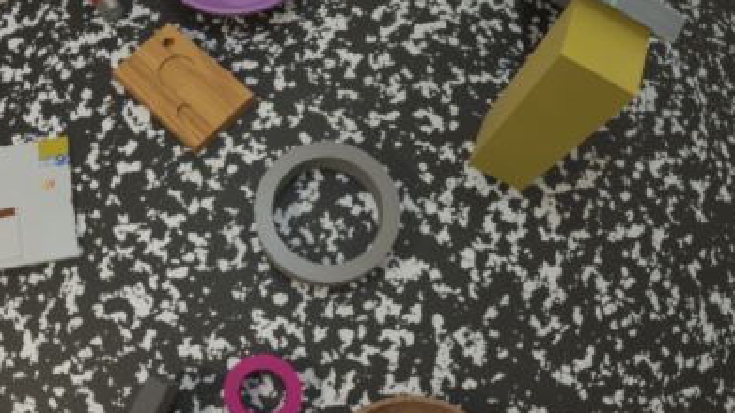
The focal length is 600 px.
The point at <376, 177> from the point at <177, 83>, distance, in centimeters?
16.5
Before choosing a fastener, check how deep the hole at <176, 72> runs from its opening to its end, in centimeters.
0.3
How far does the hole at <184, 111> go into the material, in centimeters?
0.4
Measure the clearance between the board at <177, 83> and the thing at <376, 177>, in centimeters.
5.1
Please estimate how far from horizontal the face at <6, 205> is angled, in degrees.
11
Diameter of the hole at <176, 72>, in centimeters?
3.0
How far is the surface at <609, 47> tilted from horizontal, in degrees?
0
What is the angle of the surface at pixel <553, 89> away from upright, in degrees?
0
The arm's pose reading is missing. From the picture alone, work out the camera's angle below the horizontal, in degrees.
72
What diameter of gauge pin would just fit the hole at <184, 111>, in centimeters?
1.2
